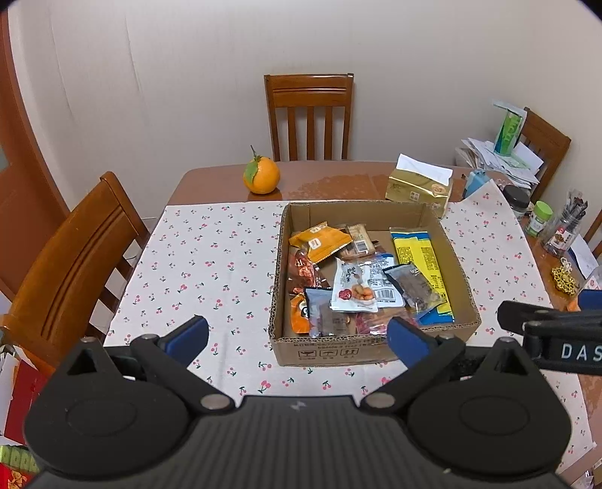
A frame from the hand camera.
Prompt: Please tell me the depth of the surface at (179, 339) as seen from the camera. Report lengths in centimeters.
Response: around 10.4 cm

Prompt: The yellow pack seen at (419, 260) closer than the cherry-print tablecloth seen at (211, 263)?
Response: yes

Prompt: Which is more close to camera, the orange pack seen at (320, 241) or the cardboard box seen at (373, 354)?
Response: the cardboard box

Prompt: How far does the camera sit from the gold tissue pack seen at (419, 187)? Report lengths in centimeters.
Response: around 50.0 cm

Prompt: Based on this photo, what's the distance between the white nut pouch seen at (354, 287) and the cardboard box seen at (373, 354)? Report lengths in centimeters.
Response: around 9.0 cm

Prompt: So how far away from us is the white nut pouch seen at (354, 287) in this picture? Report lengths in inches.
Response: around 13.9 in

